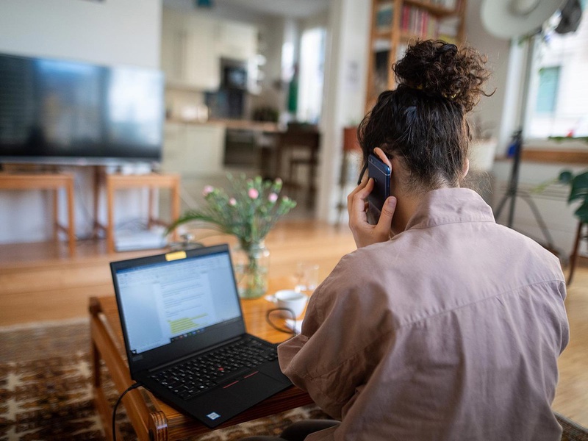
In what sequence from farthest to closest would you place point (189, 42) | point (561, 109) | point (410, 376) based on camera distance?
point (189, 42) → point (561, 109) → point (410, 376)

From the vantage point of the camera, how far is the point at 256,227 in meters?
1.48

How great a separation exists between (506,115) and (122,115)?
3.20 metres

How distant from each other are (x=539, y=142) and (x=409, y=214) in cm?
370

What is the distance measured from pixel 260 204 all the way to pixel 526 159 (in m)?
3.20

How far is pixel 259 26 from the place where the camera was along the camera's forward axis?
288 inches

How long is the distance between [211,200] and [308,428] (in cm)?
76

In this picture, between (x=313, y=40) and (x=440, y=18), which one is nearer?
(x=440, y=18)

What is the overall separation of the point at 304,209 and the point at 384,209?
4430 mm

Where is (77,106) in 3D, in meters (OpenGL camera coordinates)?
(-1.44, 0.76, -3.14)

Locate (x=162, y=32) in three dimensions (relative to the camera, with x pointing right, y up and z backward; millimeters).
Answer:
(-1789, 2561, -6410)

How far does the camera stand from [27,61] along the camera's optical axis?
2.92 metres

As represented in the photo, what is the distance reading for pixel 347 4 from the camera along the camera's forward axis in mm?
4316

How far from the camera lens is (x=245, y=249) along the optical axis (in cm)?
150

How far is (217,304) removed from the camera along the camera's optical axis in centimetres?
114

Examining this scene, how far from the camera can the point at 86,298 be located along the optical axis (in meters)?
2.42

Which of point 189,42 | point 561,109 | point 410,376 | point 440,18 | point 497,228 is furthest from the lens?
point 189,42

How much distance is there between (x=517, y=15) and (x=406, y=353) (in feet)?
10.4

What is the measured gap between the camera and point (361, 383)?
628 millimetres

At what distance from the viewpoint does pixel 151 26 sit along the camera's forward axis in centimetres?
342

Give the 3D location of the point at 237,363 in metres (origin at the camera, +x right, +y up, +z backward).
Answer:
(-0.12, -0.31, -1.01)

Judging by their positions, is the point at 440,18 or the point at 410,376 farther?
the point at 440,18

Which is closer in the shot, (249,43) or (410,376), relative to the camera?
(410,376)
